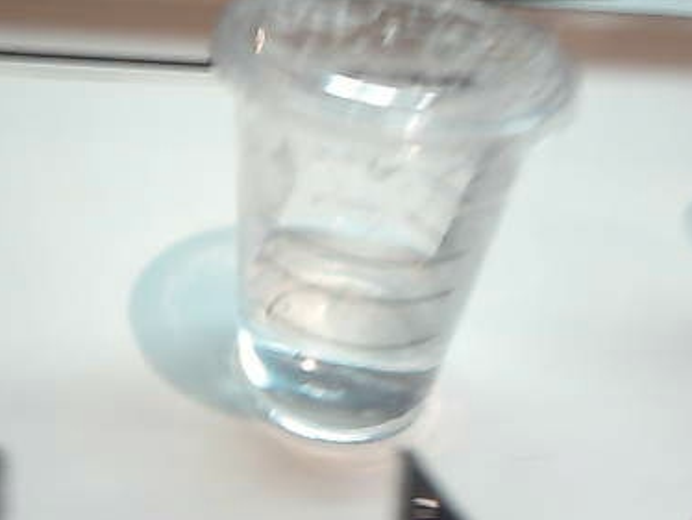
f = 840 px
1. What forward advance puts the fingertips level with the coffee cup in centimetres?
11.1
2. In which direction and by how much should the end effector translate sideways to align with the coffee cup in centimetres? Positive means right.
3.5
